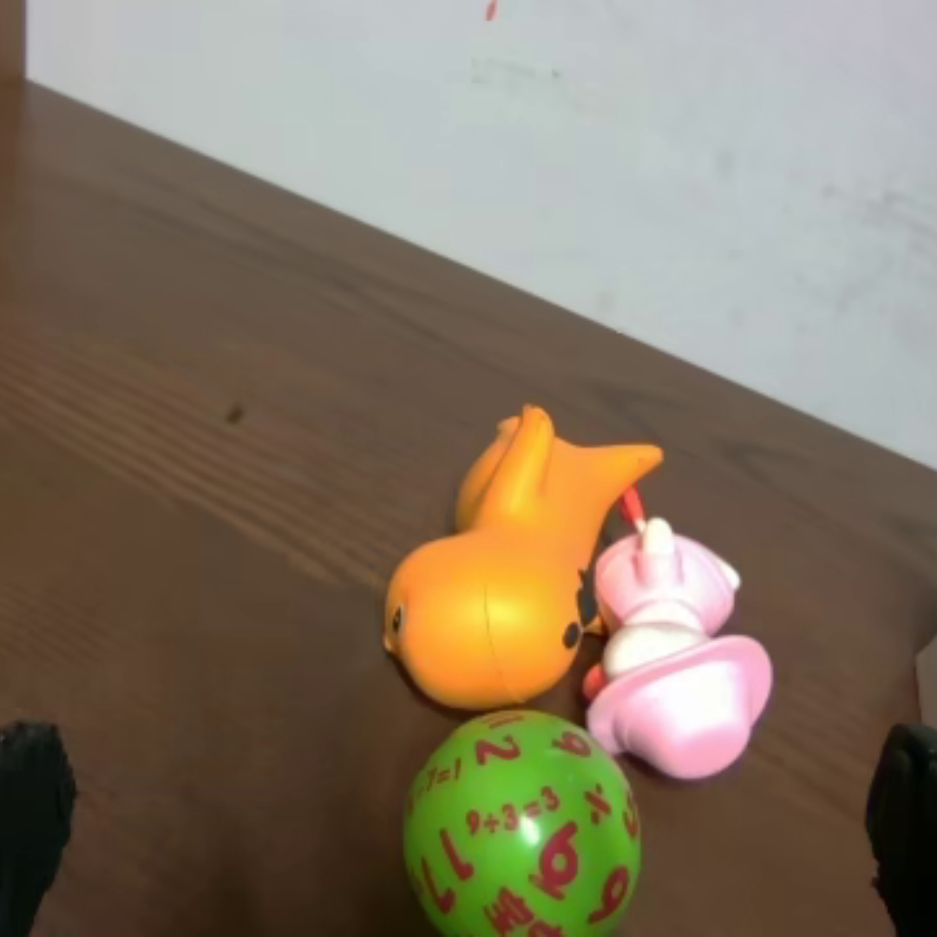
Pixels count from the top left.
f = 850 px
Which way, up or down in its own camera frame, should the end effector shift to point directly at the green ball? down
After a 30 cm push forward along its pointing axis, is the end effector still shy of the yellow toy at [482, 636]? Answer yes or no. no
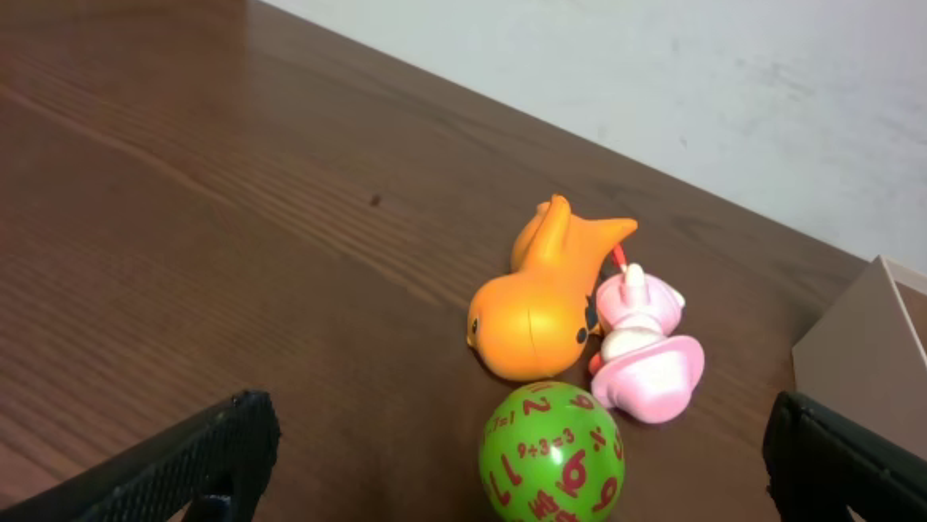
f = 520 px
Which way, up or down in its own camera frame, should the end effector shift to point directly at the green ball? down
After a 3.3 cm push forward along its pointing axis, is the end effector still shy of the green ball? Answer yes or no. yes
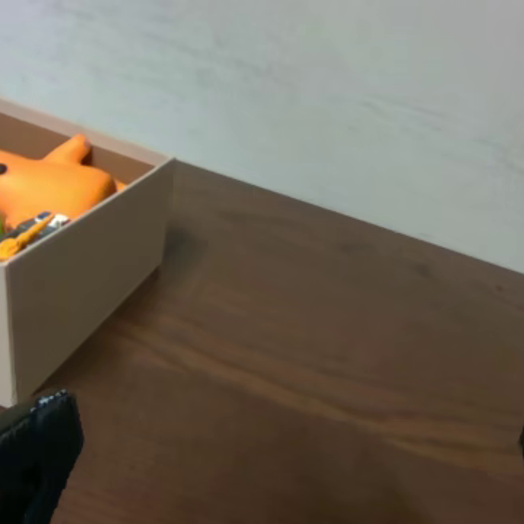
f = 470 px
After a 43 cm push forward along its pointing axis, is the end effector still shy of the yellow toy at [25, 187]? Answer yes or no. no
